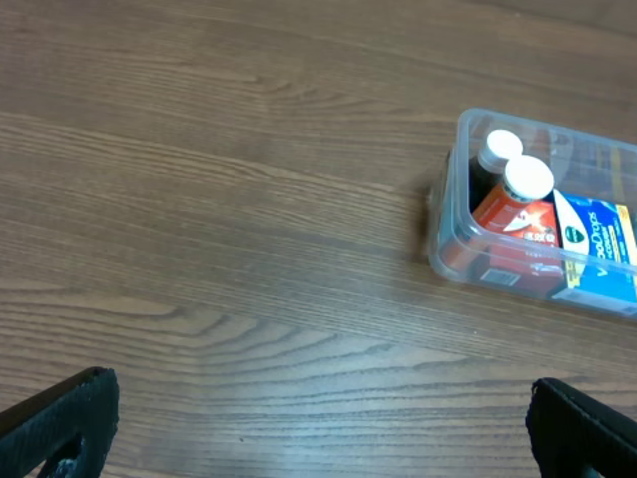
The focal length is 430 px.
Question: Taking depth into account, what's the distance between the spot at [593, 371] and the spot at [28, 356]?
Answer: 474 mm

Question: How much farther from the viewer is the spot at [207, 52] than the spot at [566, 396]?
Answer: 421 mm

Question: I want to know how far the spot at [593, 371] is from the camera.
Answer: 385 mm

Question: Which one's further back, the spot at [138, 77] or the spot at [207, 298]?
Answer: the spot at [138, 77]

